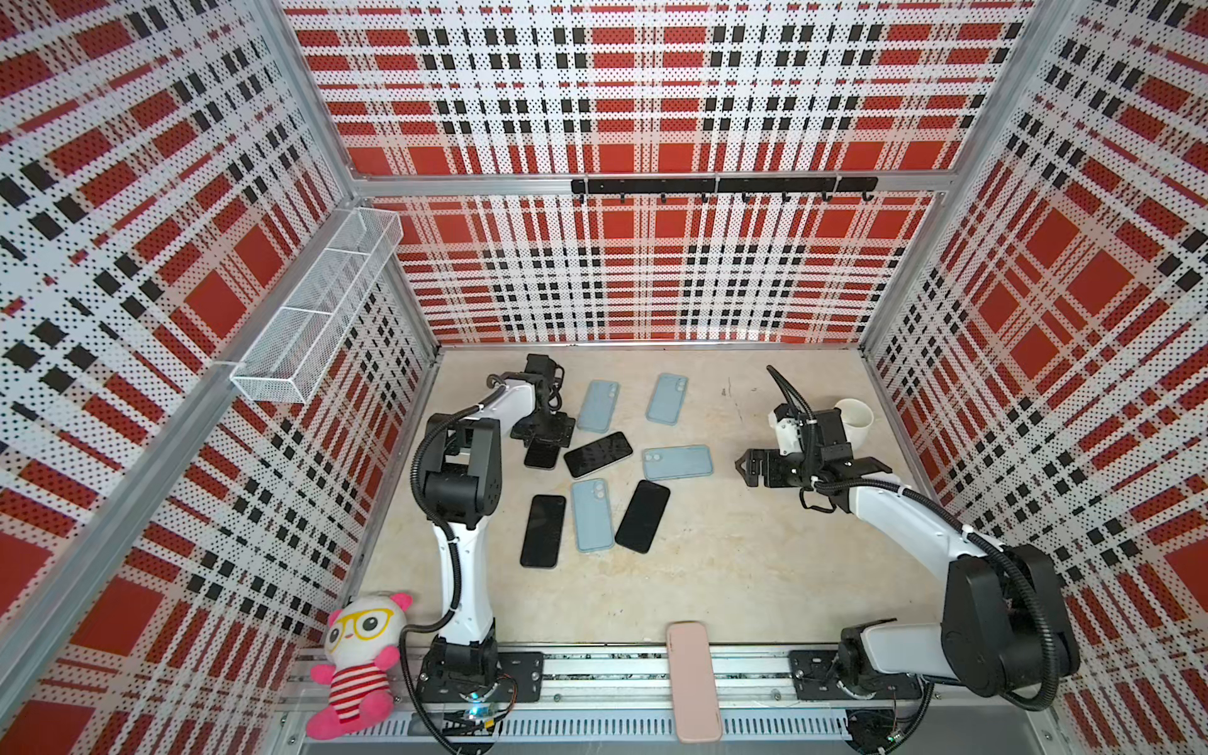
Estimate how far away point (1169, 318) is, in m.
0.571
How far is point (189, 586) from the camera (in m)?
0.588
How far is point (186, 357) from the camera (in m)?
0.588
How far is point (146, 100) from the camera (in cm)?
54.6
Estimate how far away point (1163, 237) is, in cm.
57.8
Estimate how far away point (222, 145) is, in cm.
64.3
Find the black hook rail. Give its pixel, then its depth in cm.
(828, 186), 89.6 cm
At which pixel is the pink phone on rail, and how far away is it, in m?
(694, 699), 0.710 m
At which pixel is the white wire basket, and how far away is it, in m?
(369, 253), 0.807 m
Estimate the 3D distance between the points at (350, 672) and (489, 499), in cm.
39.4
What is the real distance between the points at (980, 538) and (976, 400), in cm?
52.9
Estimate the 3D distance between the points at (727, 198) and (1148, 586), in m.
0.887
